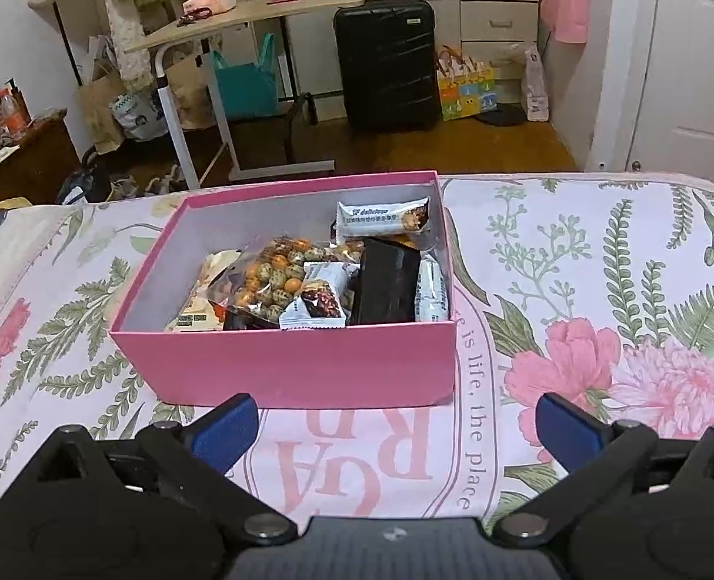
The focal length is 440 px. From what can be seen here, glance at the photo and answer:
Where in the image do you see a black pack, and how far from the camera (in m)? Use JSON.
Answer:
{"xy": [389, 287], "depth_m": 0.368}

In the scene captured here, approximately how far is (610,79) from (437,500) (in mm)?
1336

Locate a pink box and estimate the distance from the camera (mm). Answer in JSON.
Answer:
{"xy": [292, 364], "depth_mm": 330}

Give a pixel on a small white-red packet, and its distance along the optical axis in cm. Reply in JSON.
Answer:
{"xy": [319, 299], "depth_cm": 30.5}

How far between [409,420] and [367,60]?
57.40 inches

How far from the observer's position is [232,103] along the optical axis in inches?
57.23

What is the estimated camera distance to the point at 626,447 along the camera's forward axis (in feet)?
0.249

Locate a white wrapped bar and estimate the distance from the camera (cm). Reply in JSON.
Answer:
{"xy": [383, 215], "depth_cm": 43.9}

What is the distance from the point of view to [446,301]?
0.356 meters

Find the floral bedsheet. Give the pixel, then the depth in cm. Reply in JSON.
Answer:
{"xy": [621, 261], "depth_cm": 44.6}

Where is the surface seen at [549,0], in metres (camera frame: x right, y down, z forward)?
(0.672, -1.056, 1.224)

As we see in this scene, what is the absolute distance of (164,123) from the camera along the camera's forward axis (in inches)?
62.51

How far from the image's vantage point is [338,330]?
0.298m

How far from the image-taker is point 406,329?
0.966ft

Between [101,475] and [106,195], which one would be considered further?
[106,195]

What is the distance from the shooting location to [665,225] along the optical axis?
1.546 feet

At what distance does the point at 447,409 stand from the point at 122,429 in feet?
1.059

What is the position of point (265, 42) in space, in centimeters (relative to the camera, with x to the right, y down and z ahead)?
(-36.1, -93.2, 145.2)

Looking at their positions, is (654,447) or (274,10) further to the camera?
(274,10)

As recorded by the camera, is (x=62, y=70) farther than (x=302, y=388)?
Yes

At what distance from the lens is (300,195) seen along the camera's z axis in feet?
1.514

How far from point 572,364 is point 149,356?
0.377 metres
